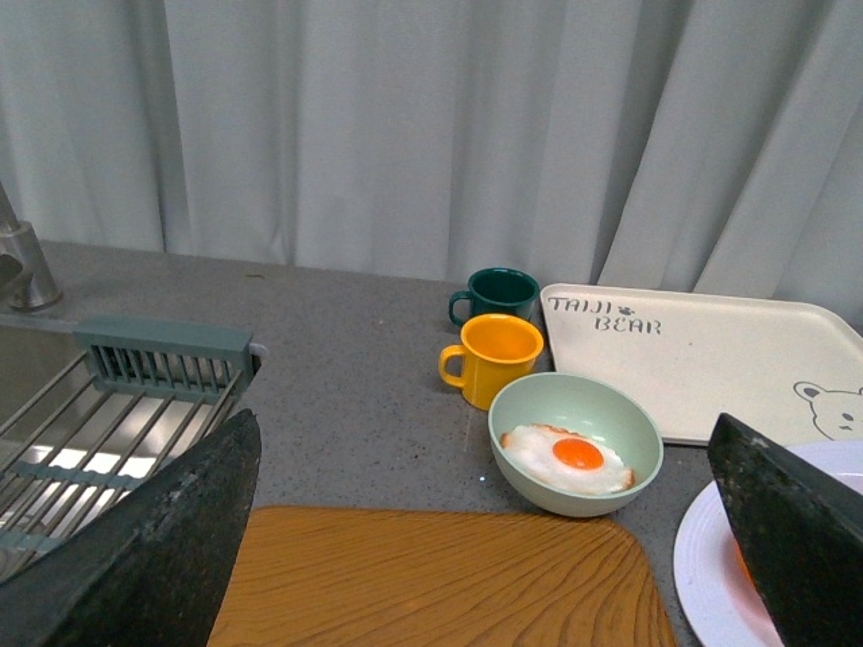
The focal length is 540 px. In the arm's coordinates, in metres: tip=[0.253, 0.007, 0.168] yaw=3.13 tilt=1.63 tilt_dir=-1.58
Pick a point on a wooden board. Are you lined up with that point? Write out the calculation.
Wooden board: pixel (432, 578)
Spot straight below the gripper: below the picture
Gap right in the picture ≈ 0.000 m
Gap up in the picture ≈ 0.163 m
Picture right, in the arm's axes = (cos(yaw), sin(yaw)) = (cos(3.13), sin(3.13)) = (-1.000, 0.012)
Picture up, in the arm's axes = (-sin(yaw), cos(yaw)) = (-0.012, -1.000)
Move = gap right · picture right + gap up · picture up = 0.000 · (-1.000, 0.012) + 0.163 · (-0.012, -1.000) = (-0.002, -0.163) m
Goal = tip + move = (0.253, 0.007) + (-0.002, -0.163) = (0.251, -0.156) m
Distance to move = √((-0.002)² + (-0.163)²) = 0.163 m
Lined up (within 0.02 m)? 0.163 ≥ 0.02, so no
